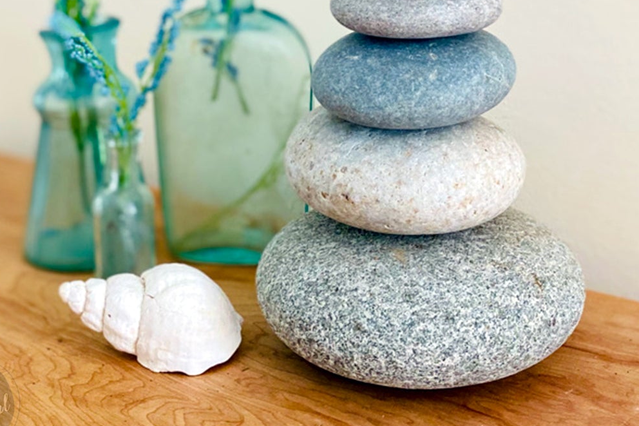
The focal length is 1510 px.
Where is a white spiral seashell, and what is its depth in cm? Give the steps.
Location: (160, 316)
Endpoints: (58, 292), (240, 336)
Size in pixels = √((240 - 58)² + (336 - 292)²) = 187 px
Real size ≈ 7.4 cm
Depth = focal length × real size / size in pixels = 1510 × 7.4 / 187 = 59.8 cm
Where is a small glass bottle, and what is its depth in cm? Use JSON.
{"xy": [230, 119], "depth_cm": 69.5}
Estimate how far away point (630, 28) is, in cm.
65.6
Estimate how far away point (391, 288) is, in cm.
56.1
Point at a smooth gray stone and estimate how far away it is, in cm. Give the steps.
Location: (420, 299)
Endpoints: (259, 296), (583, 301)
Size in pixels = √((583 - 259)² + (301 - 296)²) = 324 px
Real size ≈ 12.2 cm
Depth = focal length × real size / size in pixels = 1510 × 12.2 / 324 = 56.9 cm
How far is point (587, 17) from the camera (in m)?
0.665
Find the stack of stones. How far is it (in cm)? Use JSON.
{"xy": [413, 201], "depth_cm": 56.4}
